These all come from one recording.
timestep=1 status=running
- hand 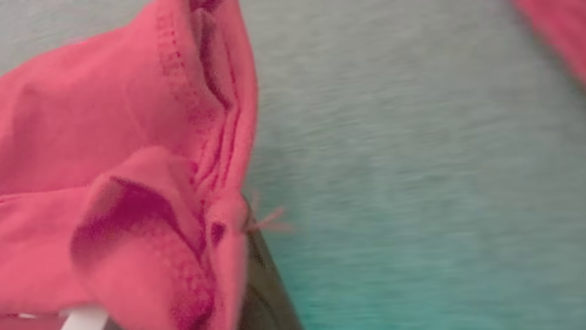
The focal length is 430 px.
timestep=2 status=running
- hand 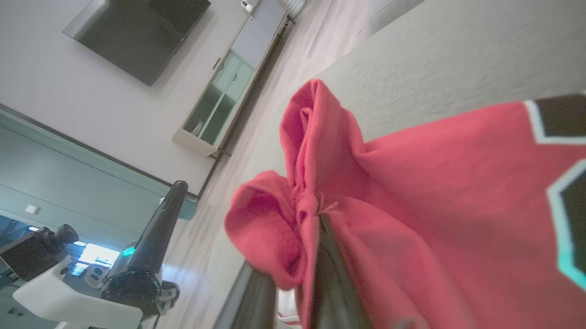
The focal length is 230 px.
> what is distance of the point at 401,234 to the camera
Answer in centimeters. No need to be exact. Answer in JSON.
{"estimate_cm": 11}
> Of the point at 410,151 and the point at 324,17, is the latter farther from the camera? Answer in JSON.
{"estimate": true}
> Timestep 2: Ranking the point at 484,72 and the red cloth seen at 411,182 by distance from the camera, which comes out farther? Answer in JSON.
{"estimate": "point at 484,72"}
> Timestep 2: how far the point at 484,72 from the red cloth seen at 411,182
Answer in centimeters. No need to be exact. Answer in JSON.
{"estimate_cm": 11}
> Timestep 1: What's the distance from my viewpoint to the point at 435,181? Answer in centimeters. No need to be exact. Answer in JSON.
{"estimate_cm": 13}
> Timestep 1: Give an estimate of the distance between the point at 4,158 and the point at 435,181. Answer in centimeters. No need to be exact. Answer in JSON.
{"estimate_cm": 13}
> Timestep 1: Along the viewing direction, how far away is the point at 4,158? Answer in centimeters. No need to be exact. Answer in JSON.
{"estimate_cm": 12}
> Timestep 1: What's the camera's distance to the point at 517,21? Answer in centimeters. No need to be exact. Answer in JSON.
{"estimate_cm": 15}
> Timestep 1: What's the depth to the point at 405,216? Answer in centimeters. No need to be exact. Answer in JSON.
{"estimate_cm": 13}
